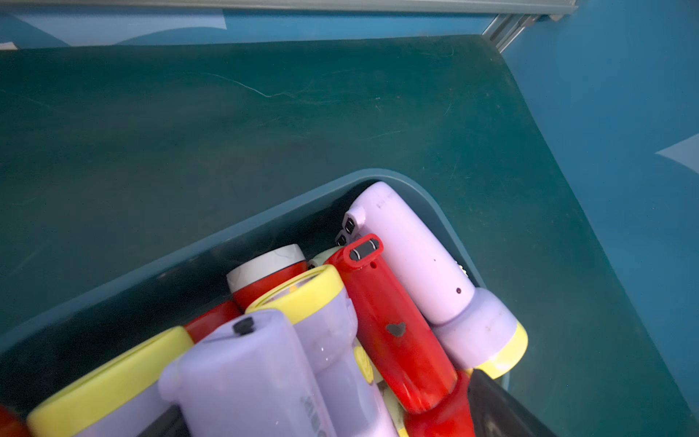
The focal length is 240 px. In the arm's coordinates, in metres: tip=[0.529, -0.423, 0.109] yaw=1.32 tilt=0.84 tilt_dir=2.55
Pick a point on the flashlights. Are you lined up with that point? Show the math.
Flashlights: at (393, 340)
Where the gripper would land if it went straight down: (300, 342)
Gap right in the image ~ 0.031 m
Gap up in the image ~ 0.007 m
Image right, in the arm's axes = (cos(yaw), sin(yaw)) = (cos(1.32), sin(1.32)) = (0.248, 0.969)
Image up, in the arm's axes = (-sin(yaw), cos(yaw)) = (-0.969, 0.248)
Move = gap right * image right + gap up * image up = 0.031 * (0.248, 0.969) + 0.007 * (-0.969, 0.248) = (0.001, 0.032) m
Target = tip + move = (0.529, -0.423) + (0.001, 0.032) = (0.530, -0.391) m
Distance to move = sqrt(0.001**2 + 0.032**2) = 0.032 m
Lined up (within 0.02 m)? 0.032 >= 0.02, so no
